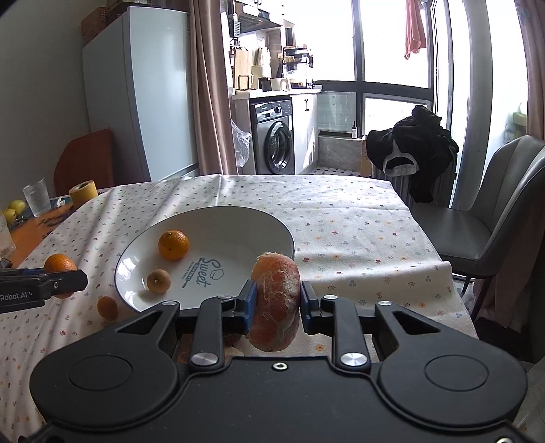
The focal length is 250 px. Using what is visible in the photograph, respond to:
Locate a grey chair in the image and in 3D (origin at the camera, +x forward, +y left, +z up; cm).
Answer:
(494, 211), at (80.1, -92.4, 5.5)

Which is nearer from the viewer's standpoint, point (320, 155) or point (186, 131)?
point (186, 131)

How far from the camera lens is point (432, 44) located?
1683mm

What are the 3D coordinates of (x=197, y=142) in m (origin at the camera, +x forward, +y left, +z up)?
(1.250, 0.435, 0.434)

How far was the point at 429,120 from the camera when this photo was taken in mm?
967

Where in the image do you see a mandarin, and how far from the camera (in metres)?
(173, 244), 0.296 metres

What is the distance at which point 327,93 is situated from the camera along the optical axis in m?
2.615

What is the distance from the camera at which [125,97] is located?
0.867m

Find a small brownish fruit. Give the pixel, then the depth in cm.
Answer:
(157, 280), 24.5 cm

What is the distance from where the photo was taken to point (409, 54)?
157.7cm

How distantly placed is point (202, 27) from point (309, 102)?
1.612m

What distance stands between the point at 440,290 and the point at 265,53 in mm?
2851

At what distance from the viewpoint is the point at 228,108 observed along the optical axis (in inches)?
50.67

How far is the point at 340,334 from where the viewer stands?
0.229ft

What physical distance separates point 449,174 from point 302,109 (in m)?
1.653

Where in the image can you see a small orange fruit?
[107, 307]

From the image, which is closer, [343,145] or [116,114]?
[116,114]

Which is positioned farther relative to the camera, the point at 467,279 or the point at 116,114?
the point at 467,279

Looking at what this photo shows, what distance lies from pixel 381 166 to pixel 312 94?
1.726 m

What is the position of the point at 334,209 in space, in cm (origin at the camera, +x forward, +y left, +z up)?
(41.5, -9.1, 2.6)

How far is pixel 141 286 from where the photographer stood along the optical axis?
252 millimetres
